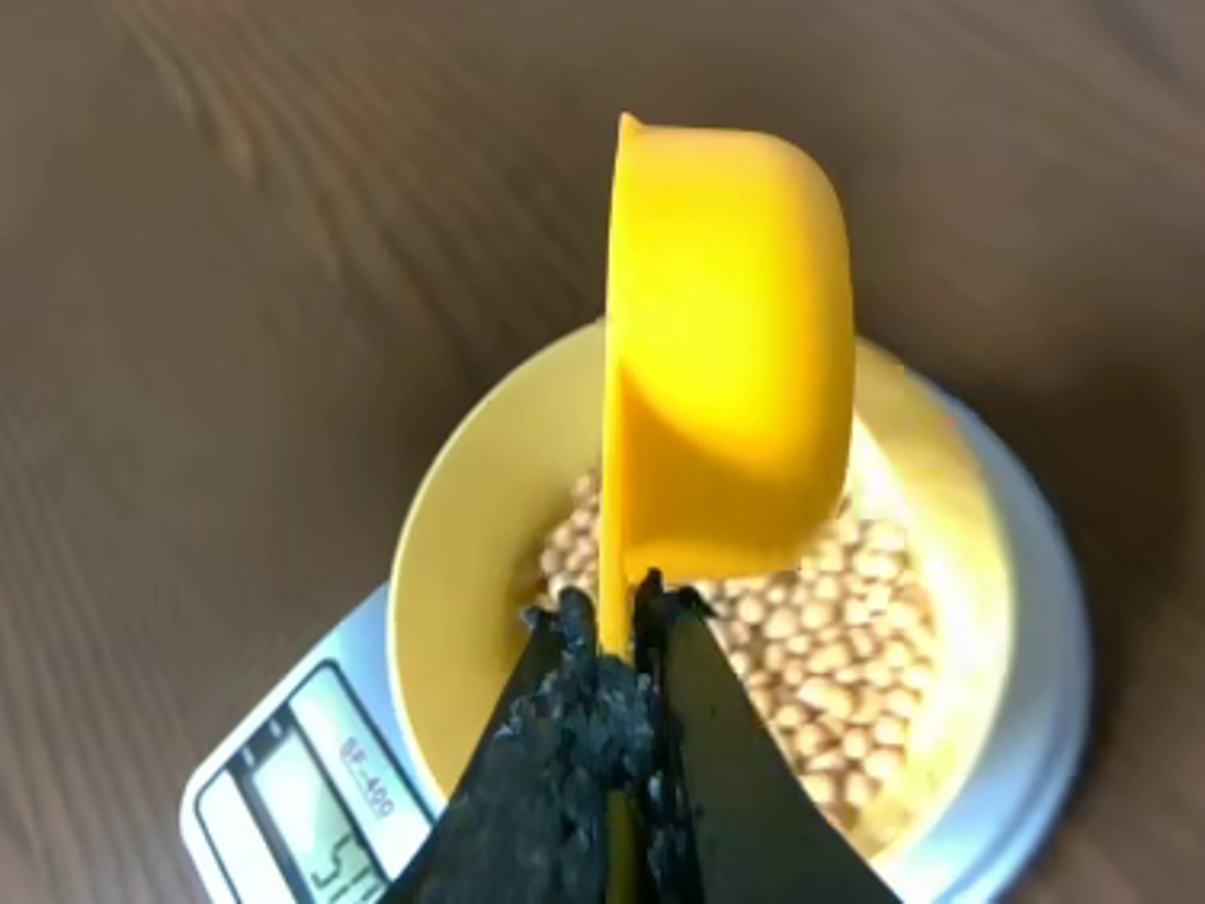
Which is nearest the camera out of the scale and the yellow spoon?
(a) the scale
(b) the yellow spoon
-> (b) the yellow spoon
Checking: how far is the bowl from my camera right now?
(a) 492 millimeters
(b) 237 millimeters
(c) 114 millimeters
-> (b) 237 millimeters
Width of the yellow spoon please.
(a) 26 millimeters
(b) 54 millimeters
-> (a) 26 millimeters
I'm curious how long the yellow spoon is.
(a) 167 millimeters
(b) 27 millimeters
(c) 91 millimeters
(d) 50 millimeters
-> (d) 50 millimeters
